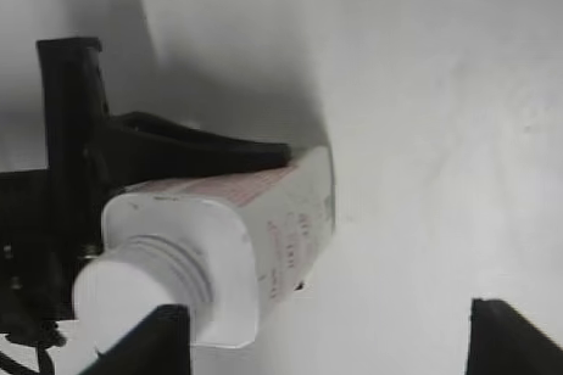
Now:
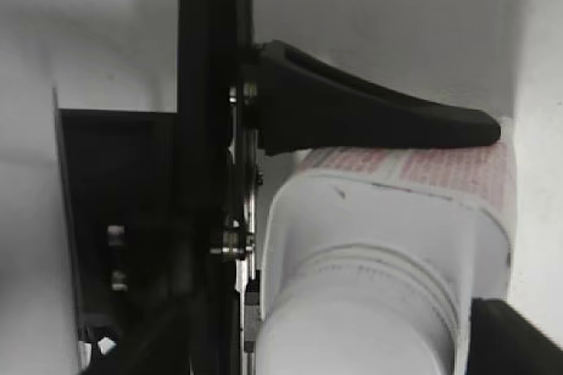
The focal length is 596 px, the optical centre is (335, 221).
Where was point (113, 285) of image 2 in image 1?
[12, 286]
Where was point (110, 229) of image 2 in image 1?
[5, 248]
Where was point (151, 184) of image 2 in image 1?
[30, 216]
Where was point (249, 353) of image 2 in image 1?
hidden
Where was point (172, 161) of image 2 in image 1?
[45, 200]
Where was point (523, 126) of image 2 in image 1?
[334, 150]
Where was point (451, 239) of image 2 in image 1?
[198, 226]
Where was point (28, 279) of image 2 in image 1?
out of view
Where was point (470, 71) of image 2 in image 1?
[288, 114]
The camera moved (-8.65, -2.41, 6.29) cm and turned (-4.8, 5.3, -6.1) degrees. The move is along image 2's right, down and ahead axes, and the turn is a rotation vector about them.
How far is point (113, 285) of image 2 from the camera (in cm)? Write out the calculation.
Same point in image 1: (12, 286)
Lens distortion: small
Without the rotation = (12, 286) rotated by (4.8, -5.3, 6.1) degrees = (-65, 199)
Disparity in x = -65 - 113 = -178 px
Pixels from centre = -65 - 335 = -400 px
Depth = (focal length * move right - pixels from centre * move ahead) / disparity = (596 * (-8.65) - (-400) * 6.29) / (-178) = (-5155.4 - (-2516)) / (-178) = -2639.4 / (-178) = 14.8 cm
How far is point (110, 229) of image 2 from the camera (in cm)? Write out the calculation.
Same point in image 1: (5, 248)
Lens distortion: small
Without the rotation = (5, 248) rotated by (4.8, -5.3, 6.1) degrees = (-70, 158)
Disparity in x = -70 - 110 = -180 px
Pixels from centre = -70 - 335 = -405 px
Depth = (focal length * move right - pixels from centre * move ahead) / disparity = (596 * (-8.65) - (-405) * 6.29) / (-180) = (-5155.4 - (-2547.45)) / (-180) = -2607.95 / (-180) = 14.5 cm
